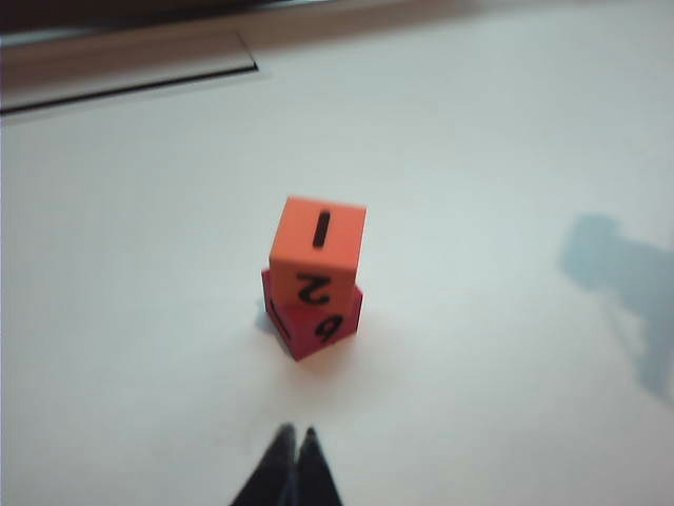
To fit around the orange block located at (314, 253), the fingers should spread 5 cm.
